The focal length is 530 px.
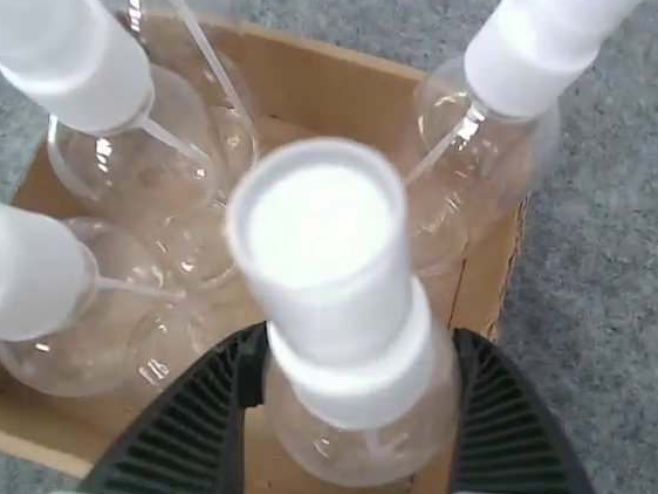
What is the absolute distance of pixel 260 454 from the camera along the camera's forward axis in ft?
0.726

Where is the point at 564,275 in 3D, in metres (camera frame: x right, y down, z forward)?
(0.118, 0.014, 0.261)

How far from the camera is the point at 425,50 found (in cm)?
32.2

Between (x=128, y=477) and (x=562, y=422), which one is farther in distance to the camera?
(x=562, y=422)

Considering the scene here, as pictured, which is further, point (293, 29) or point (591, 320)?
point (293, 29)

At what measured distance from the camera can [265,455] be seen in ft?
0.726

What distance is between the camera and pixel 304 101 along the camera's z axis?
0.264m

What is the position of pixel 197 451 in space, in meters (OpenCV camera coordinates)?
(-0.023, 0.035, 0.092)

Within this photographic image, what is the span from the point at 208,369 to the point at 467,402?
5.4 centimetres

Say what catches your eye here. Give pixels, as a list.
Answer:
- spray-topped bottle [321,244]

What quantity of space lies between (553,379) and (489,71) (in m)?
0.158

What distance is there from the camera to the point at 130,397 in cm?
22.1

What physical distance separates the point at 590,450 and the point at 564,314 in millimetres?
62

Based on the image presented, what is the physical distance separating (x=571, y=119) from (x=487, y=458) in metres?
0.262

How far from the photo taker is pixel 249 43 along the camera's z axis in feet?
0.802

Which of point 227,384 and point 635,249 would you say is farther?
point 635,249

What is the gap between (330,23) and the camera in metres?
0.331

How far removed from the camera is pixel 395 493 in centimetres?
21.6
